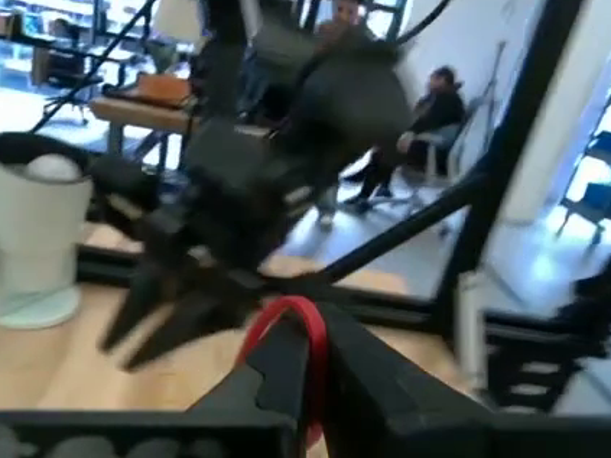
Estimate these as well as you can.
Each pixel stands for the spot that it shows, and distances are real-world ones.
So how far is pixel (565, 176) from pixel (448, 41)? Round it.

1.7 m.

If I'm looking through this camera, how far away is pixel (51, 201)? Round it.

0.5 m.

Where along the depth axis is pixel (448, 41), counting from the camera? Round it.

4.1 m.

